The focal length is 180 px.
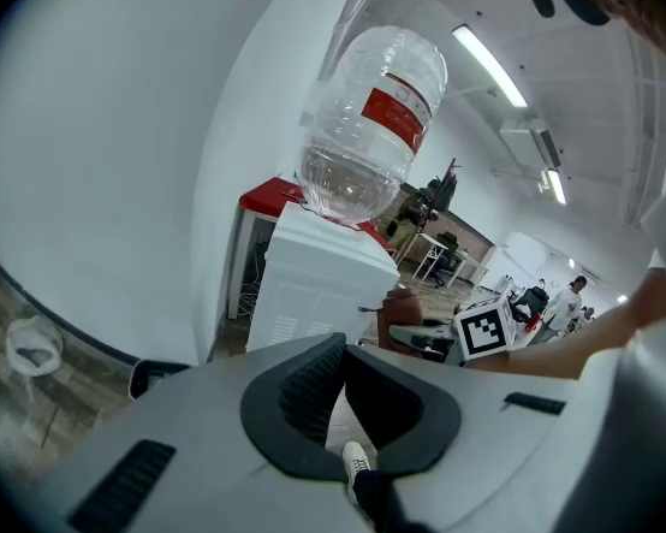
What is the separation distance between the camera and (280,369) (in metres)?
0.07

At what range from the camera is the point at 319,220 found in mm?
363

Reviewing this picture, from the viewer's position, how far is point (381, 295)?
15.47 inches

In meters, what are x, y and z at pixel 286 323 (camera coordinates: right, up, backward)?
(-0.103, -0.126, -0.391)

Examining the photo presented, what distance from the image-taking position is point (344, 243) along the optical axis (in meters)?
0.36

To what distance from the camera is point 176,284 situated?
1.272 ft

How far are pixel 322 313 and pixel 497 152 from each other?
4.89m

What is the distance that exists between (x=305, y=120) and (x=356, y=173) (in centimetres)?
246.1

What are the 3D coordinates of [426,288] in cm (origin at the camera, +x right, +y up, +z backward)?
(163.6, -39.4, -296.0)

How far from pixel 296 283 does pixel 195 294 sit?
34.0 cm

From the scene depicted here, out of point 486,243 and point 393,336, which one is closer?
point 393,336

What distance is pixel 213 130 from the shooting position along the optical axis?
0.851ft

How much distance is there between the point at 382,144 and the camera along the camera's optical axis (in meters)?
0.27

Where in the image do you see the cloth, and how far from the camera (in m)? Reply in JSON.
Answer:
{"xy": [403, 307], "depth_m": 0.302}

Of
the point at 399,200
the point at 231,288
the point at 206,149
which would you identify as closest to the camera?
the point at 206,149

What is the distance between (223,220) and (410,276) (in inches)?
123.94

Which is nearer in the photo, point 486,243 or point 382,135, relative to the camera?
point 382,135

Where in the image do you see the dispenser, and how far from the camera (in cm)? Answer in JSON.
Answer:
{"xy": [319, 278], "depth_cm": 34.3}

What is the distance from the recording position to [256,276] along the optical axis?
1459mm
